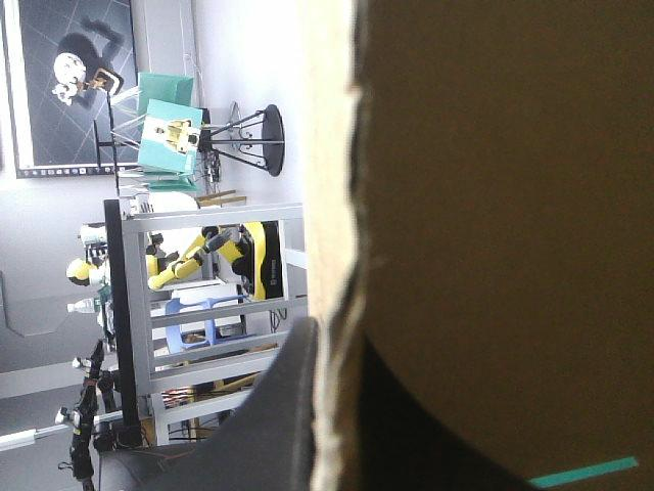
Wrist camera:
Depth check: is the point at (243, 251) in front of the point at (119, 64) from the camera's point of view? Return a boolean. True
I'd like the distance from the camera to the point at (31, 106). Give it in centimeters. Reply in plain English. Estimated at 436 cm.
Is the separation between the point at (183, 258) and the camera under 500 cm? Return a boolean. True
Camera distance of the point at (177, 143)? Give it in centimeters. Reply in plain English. I'd estimate 304 cm.
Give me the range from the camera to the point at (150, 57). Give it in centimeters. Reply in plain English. Around 450 cm.
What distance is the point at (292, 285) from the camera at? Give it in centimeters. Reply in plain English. About 337 cm.
